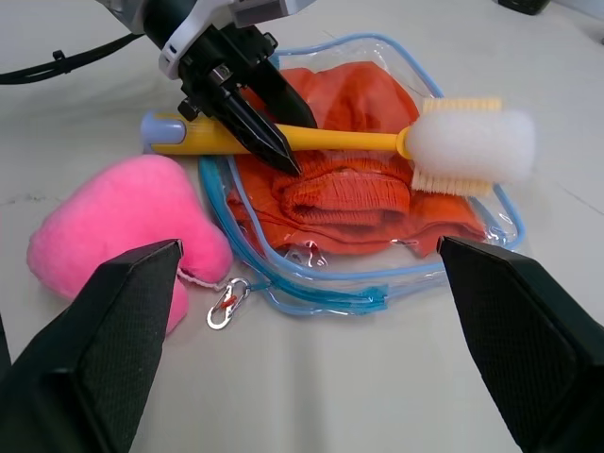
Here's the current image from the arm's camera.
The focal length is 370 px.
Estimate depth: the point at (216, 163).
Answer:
261 millimeters.
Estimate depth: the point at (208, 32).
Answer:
212 millimeters.
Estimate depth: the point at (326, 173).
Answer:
253 millimeters.
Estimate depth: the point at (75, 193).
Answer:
186 millimeters.
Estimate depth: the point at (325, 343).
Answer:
215 millimeters.
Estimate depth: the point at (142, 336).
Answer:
75 millimeters.
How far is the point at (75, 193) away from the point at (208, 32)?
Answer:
116 millimeters.
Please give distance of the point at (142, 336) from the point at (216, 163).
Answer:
198 millimeters.
